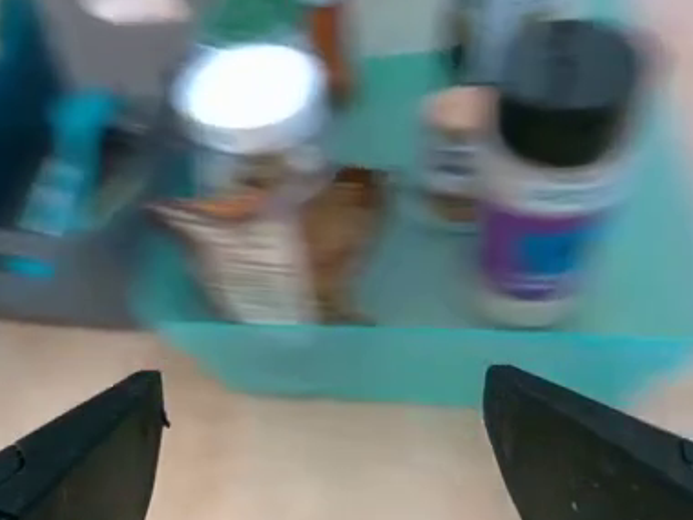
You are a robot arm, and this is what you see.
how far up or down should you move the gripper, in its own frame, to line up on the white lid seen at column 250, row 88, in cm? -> In the end effector's frame, the vertical correction needed to align with the white lid seen at column 250, row 88 is 4.9 cm up.
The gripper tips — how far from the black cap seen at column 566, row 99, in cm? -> Looks like 11.1 cm.
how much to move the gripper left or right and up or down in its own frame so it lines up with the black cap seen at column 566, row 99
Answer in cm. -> Move the gripper 7.1 cm to the right and 4.8 cm up.
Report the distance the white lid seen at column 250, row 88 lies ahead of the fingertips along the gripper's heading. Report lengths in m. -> 0.111 m more.
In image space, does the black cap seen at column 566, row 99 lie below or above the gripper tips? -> The black cap seen at column 566, row 99 appears above the gripper tips in the photo.
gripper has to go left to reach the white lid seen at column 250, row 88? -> Yep
